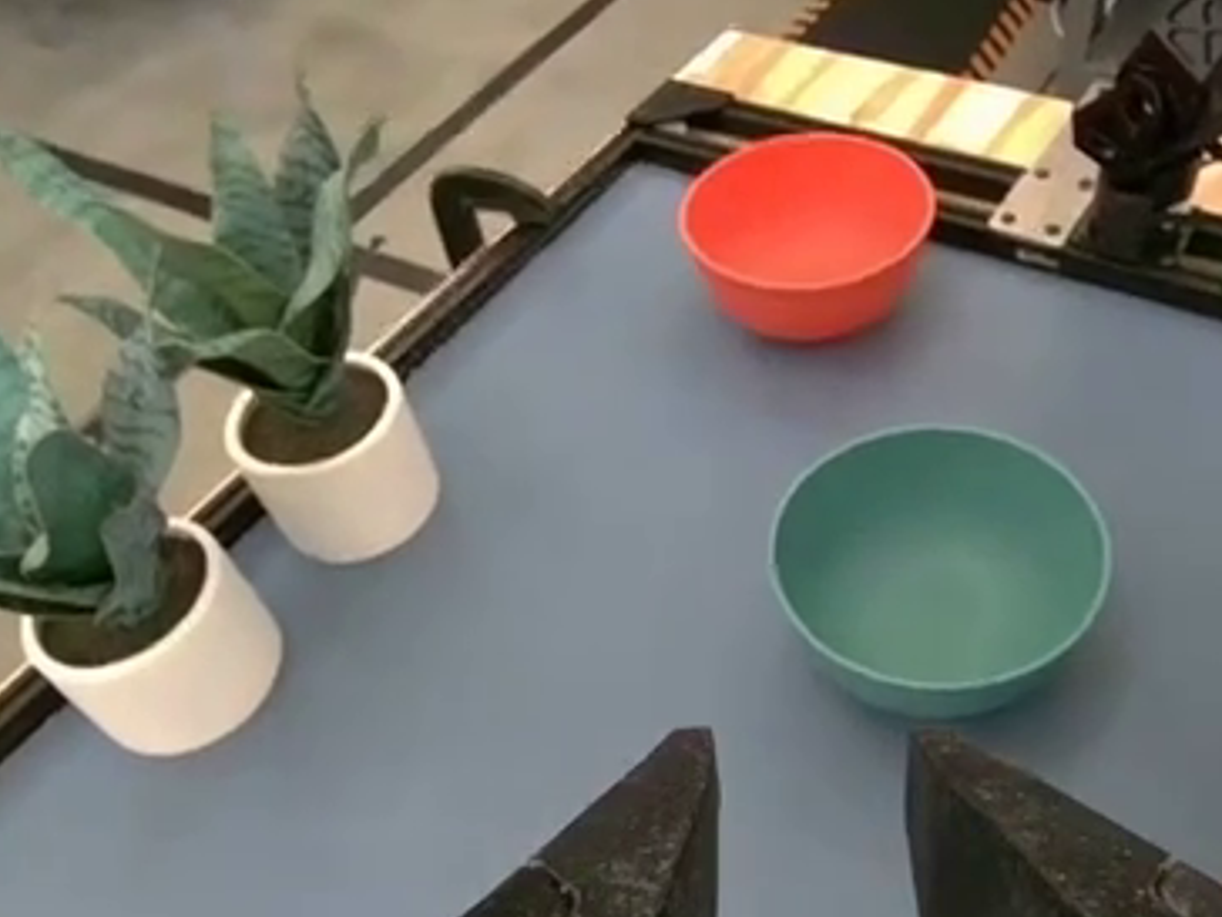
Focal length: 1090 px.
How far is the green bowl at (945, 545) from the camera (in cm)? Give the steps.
Actual size ≈ 14.7 cm
Edge pixels: (803, 637), (1085, 496)
Size in pixels = √((1085 - 803)² + (637 - 496)²) = 315 px
Distance from the camera = focal length · actual size / size in pixels = 1090 · 14.7 / 315 = 50.9 cm
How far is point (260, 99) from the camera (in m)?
2.854
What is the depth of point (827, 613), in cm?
53.4
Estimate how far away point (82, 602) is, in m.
0.465
